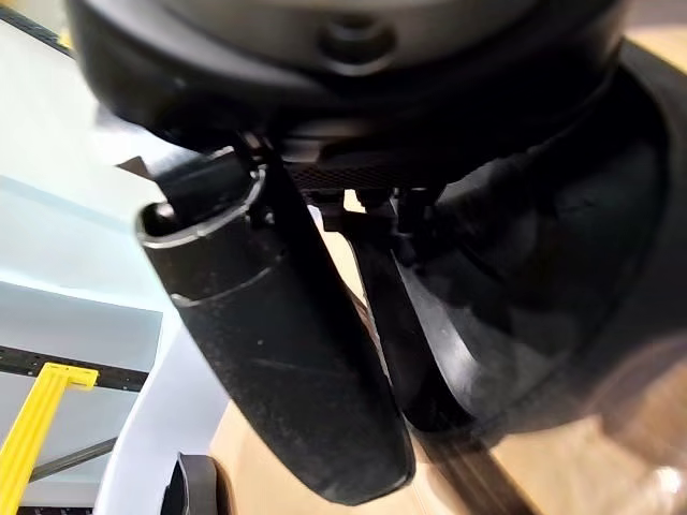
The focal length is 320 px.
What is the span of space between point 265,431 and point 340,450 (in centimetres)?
1.8

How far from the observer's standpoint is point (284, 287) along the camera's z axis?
0.201 feet

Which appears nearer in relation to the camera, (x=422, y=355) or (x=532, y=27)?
(x=532, y=27)

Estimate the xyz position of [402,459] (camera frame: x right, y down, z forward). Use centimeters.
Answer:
(1.5, 4.8, 8.1)

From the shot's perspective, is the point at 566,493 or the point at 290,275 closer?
the point at 290,275

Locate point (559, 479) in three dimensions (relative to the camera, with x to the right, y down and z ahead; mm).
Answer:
(83, 81, 124)

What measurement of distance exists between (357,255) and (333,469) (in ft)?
0.288

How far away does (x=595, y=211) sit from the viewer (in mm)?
124

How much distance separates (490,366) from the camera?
0.136 m

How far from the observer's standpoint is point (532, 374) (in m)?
0.126

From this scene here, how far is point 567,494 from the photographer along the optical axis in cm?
12.1

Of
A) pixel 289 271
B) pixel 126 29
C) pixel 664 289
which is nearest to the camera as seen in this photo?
pixel 126 29

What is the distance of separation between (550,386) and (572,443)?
0.077 feet

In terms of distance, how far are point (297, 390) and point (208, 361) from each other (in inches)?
0.76

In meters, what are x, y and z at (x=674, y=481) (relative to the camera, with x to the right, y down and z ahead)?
(0.102, 0.066, 0.097)

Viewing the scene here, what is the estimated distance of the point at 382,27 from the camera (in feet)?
0.135

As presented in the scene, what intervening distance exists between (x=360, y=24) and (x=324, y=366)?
2.30 inches

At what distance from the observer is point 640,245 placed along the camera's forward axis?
0.364ft

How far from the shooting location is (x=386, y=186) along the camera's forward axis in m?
0.082

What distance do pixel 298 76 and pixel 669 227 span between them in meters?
0.132

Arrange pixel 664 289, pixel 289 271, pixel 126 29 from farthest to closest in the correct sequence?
pixel 664 289 → pixel 289 271 → pixel 126 29

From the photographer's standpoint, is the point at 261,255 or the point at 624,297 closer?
the point at 261,255

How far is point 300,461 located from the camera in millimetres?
75
